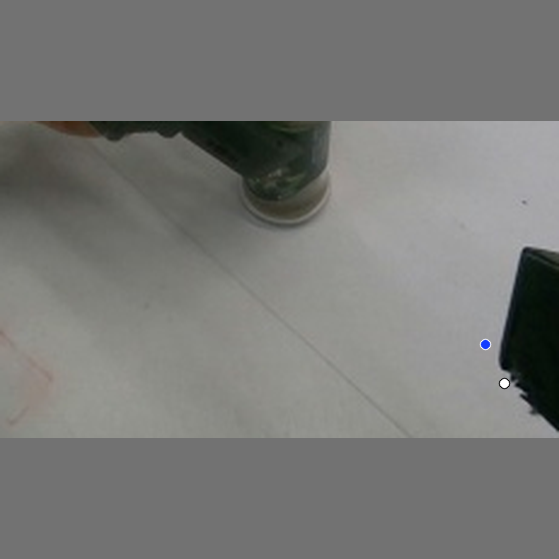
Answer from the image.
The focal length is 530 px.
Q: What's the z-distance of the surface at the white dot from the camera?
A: ~21.2 cm
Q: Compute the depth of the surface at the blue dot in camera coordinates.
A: ~21.9 cm
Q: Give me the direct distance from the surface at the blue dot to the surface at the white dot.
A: ~1.5 cm
